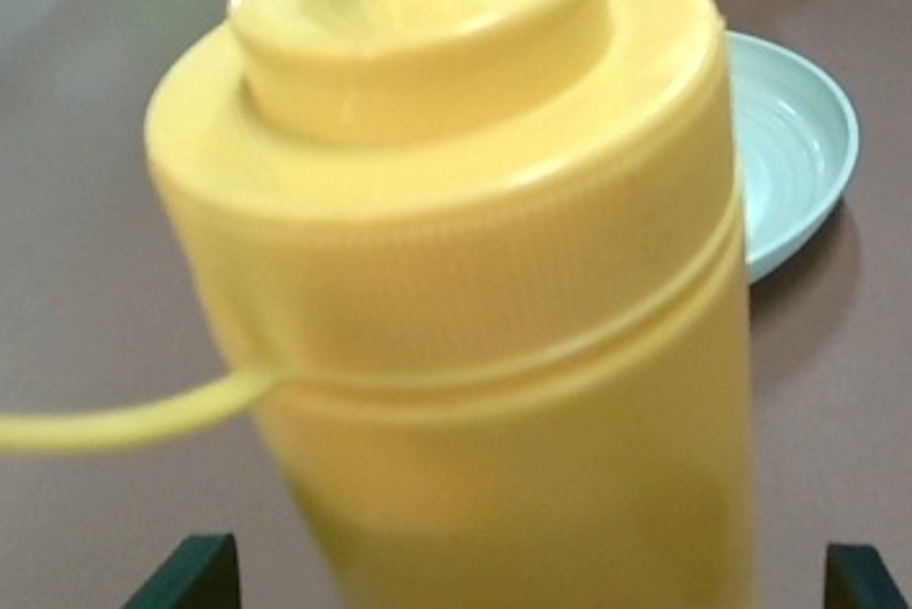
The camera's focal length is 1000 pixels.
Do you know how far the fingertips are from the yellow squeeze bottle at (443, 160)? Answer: Approximately 100 mm
